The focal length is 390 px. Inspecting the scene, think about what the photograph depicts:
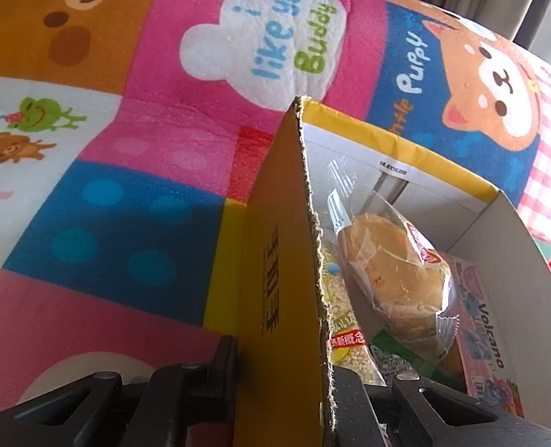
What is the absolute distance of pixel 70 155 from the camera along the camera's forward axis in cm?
22.4

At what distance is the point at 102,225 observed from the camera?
186mm

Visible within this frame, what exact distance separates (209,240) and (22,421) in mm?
150

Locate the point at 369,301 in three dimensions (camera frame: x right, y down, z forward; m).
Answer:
(0.043, 0.035, 0.173)

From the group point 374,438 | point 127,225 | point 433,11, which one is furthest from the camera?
point 433,11

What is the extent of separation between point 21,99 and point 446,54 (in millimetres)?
378

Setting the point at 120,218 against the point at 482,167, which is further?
the point at 482,167

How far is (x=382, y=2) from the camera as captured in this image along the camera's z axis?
1.100ft

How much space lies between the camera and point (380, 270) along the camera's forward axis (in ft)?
0.572

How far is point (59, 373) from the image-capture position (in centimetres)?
12.5

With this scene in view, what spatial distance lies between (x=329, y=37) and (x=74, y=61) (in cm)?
20.9

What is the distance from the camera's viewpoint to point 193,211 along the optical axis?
0.217 meters

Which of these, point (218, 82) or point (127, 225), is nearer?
point (127, 225)

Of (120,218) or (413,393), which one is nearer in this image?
(413,393)

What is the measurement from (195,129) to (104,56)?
0.327ft

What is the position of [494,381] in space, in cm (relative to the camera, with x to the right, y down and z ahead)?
(11.5, 7.9, 16.8)

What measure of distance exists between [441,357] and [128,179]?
0.198m

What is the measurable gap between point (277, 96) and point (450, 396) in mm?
270

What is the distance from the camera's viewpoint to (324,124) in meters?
0.200

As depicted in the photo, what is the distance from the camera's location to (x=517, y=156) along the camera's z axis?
346 millimetres

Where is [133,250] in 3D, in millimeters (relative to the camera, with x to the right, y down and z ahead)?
(-69, 12, 182)

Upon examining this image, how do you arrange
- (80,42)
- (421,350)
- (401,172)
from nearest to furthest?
(421,350) < (401,172) < (80,42)

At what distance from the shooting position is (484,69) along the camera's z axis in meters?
0.334
